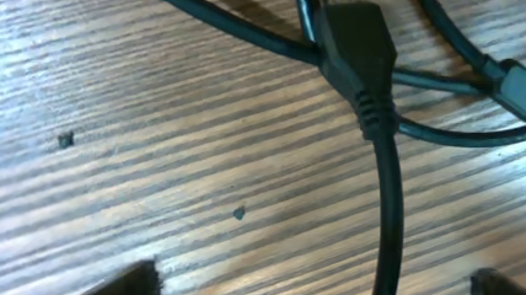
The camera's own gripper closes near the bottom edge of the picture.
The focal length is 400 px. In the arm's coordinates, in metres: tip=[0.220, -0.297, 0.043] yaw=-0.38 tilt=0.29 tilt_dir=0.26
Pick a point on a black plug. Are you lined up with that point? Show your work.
Black plug: at (357, 43)
Where the gripper would land: (284, 194)
Gap right in the image ≈ 0.019 m
Gap up in the image ≈ 0.055 m
Image right, in the arm's axes = (cos(yaw), sin(yaw)) = (cos(-0.38), sin(-0.38)) = (0.929, -0.371)
Image up, in the arm's axes = (-sin(yaw), cos(yaw)) = (0.371, 0.929)
Move = gap right * image right + gap up * image up = 0.019 * (0.929, -0.371) + 0.055 * (0.371, 0.929) = (0.038, 0.044) m
Goal = tip + move = (0.220, -0.297) + (0.038, 0.044) = (0.258, -0.253) m
Length of the move = sqrt(0.038^2 + 0.044^2) = 0.058 m
Lined up (within 0.02 m)? 0.058 >= 0.02, so no
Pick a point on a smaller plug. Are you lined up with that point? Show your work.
Smaller plug: at (525, 89)
Where the gripper would land: (284, 194)
Gap right in the image ≈ 0.089 m
Gap up in the image ≈ 0.039 m
Image right, in the arm's axes = (cos(yaw), sin(yaw)) = (cos(-0.38), sin(-0.38)) = (0.929, -0.371)
Image up, in the arm's axes = (-sin(yaw), cos(yaw)) = (0.371, 0.929)
Move = gap right * image right + gap up * image up = 0.089 * (0.929, -0.371) + 0.039 * (0.371, 0.929) = (0.097, 0.003) m
Goal = tip + move = (0.220, -0.297) + (0.097, 0.003) = (0.317, -0.294) m
Length of the move = sqrt(0.097^2 + 0.003^2) = 0.097 m
Lined up (within 0.02 m)? 0.097 >= 0.02, so no
